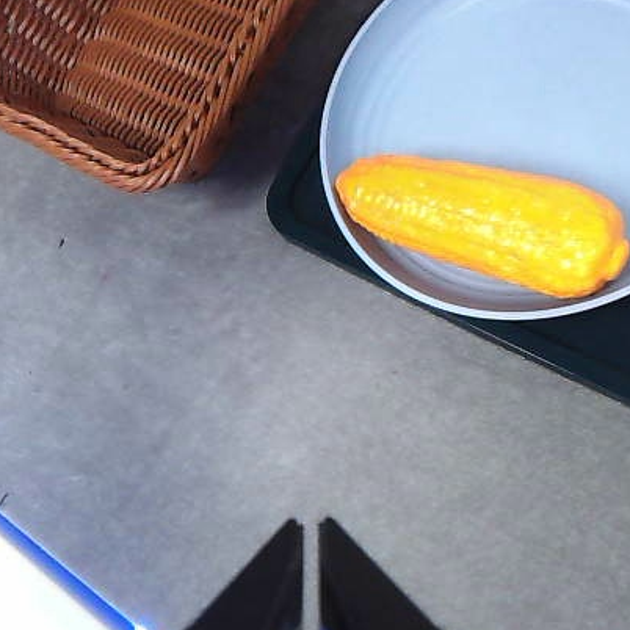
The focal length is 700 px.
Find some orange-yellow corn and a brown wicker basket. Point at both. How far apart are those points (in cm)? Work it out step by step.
Orange-yellow corn: pixel (483, 226), depth ≈ 30.1 cm
Brown wicker basket: pixel (108, 90), depth ≈ 43.9 cm
Difference in the image plane ≈ 22.7 cm
Depth difference = 43.9 − 30.1 = 13.8 cm
Straight-line distance = √(difference in the image plane² + depth difference²) = √(22.7² + 13.8²) = 26.6 cm
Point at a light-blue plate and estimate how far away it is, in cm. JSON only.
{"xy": [608, 90], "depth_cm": 33.8}
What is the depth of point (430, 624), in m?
0.084
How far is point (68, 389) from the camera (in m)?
0.414
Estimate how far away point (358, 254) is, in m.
0.364
